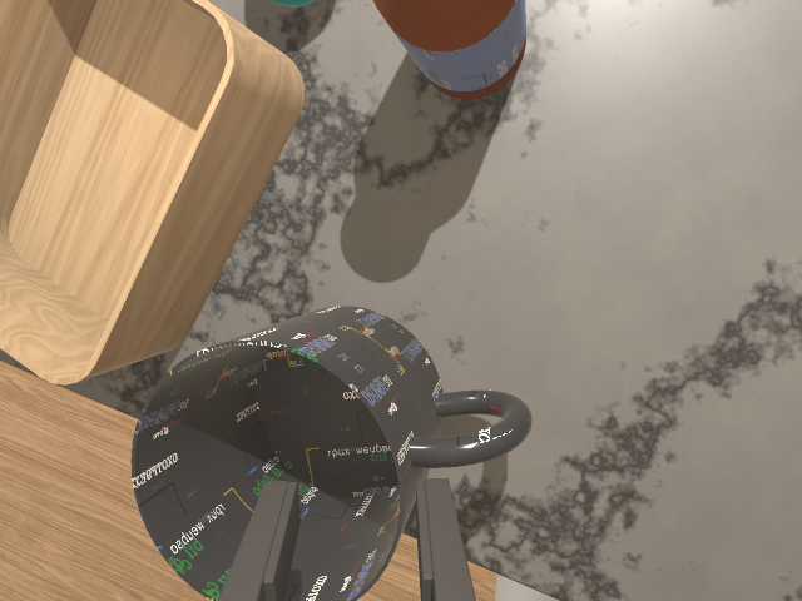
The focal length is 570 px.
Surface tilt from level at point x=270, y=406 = 0°
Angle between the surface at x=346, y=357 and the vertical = 1°
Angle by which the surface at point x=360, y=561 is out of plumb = 1°
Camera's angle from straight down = 15°
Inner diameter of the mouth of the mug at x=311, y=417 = 9.3 cm
